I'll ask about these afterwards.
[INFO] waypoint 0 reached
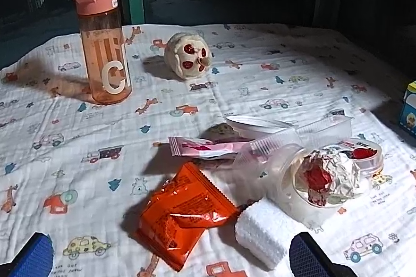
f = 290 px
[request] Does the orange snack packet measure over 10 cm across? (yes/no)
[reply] No.
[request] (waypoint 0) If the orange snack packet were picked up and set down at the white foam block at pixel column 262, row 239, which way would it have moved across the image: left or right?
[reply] Right.
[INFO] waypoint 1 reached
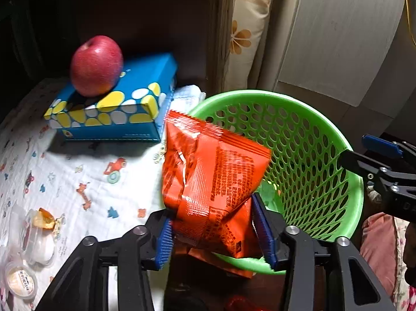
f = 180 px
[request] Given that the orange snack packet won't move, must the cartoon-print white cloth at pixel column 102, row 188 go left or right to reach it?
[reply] Right.
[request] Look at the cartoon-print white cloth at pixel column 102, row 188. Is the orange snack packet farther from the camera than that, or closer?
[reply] Closer.
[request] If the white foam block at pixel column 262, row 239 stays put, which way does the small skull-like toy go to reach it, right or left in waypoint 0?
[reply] Right.
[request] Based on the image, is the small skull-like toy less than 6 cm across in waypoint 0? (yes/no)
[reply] No.
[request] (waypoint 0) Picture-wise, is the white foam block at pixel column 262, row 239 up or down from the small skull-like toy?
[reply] Down.
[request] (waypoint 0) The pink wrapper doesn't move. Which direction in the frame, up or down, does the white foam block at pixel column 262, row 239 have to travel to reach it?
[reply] Up.
